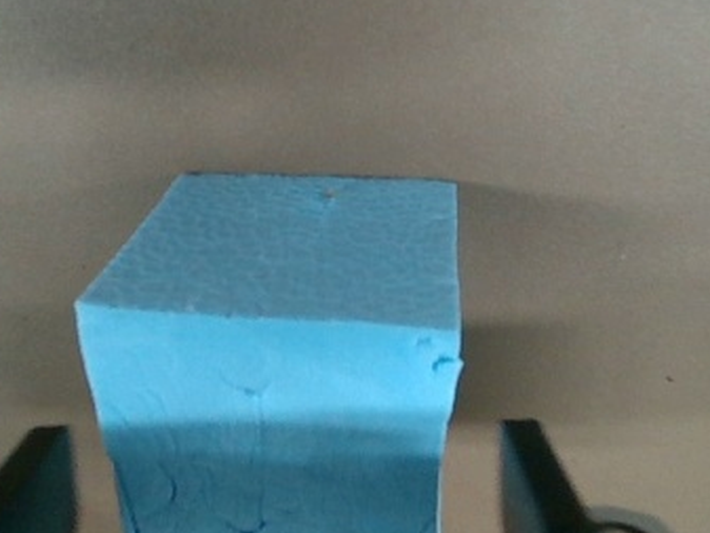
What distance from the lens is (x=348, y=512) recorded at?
137 mm

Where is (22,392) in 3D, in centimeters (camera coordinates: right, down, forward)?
(-8.0, 3.0, 19.7)

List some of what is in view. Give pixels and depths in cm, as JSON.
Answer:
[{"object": "blue block", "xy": [277, 386], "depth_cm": 12.7}]

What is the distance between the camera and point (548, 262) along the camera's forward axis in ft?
0.558

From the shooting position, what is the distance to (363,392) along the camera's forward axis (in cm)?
12.6

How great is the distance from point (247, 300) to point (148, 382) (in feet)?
0.068

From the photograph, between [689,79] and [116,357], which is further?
[689,79]

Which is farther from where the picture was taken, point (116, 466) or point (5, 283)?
point (5, 283)

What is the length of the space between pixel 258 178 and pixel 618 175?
0.072 meters

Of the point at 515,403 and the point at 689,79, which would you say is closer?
the point at 689,79

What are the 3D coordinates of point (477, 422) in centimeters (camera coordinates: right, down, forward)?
(2.7, 3.5, 18.9)

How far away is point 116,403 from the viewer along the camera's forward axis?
132mm

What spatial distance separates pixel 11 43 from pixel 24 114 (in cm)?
1.5

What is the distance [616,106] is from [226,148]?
0.255 ft

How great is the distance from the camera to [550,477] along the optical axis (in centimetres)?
13.4

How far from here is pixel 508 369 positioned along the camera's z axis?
0.182m

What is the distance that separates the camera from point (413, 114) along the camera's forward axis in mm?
159

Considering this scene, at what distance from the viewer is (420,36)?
5.99 inches
